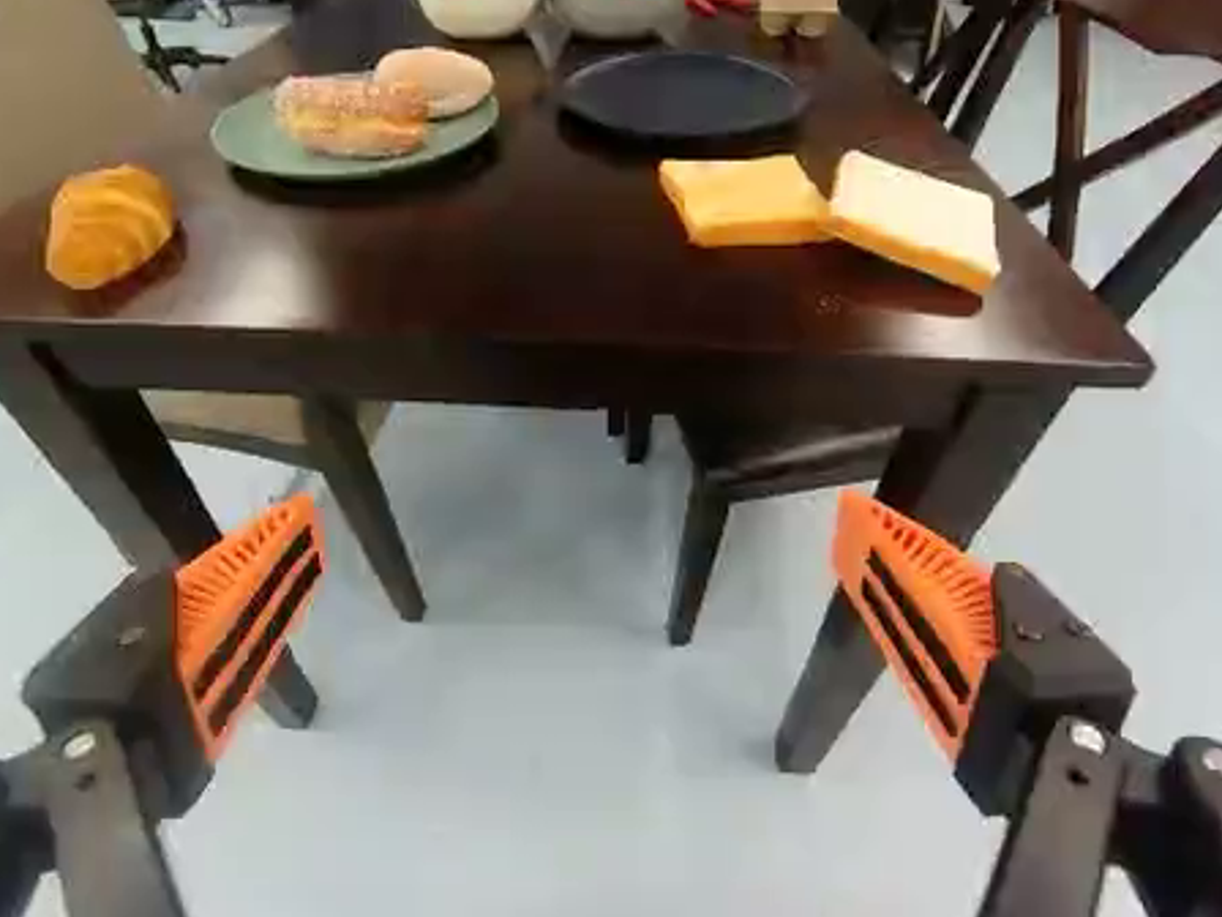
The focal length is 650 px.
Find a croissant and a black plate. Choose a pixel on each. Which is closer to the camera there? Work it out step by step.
Croissant: pixel (107, 227), depth ≈ 39.6 cm
Black plate: pixel (683, 96), depth ≈ 66.8 cm
Compare the depths: 39.6 < 66.8
Closer to the camera: croissant
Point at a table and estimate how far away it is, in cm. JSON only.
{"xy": [475, 279], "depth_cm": 42.4}
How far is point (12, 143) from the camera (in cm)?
73.4
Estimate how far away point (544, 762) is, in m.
0.84
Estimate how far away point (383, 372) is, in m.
0.40
